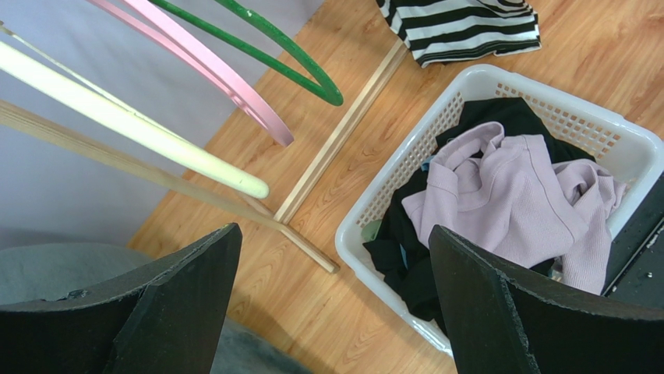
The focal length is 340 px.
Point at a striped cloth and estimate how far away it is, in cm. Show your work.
Pixel: (450, 30)
Edge pixels: (395, 33), (538, 33)
Apparent size = 538 - 395 = 143 px
True size ~ 23.7 cm
Depth = focal length * true size / apparent size = 340 * 23.7 / 143 = 56.3 cm
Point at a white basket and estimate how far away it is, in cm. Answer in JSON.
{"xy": [626, 147], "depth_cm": 40.0}
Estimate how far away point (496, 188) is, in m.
0.367
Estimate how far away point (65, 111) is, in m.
0.541
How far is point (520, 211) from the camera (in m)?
0.351
